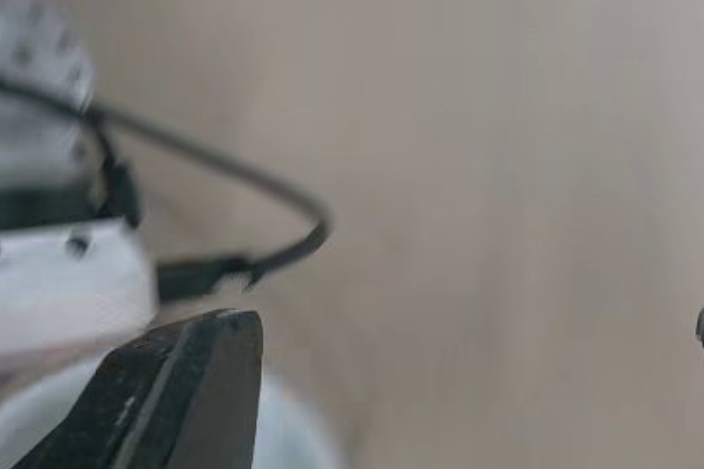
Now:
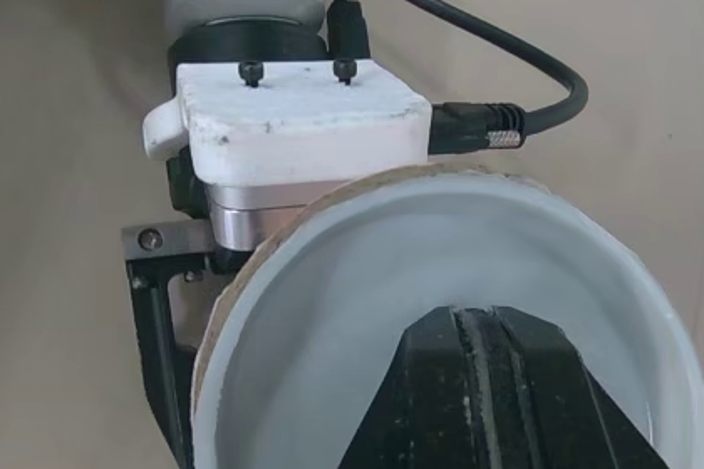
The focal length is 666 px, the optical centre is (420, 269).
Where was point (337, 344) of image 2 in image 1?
hidden
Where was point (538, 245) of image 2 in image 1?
hidden
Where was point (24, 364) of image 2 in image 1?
out of view
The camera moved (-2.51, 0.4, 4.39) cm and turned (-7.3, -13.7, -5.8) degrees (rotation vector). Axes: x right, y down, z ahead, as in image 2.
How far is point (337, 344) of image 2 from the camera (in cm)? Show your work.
Same point in image 1: hidden, so can't triangulate
Depth ~ 9.8 cm
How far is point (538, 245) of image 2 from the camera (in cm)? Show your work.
Same point in image 1: hidden, so can't triangulate
Depth ~ 9.9 cm
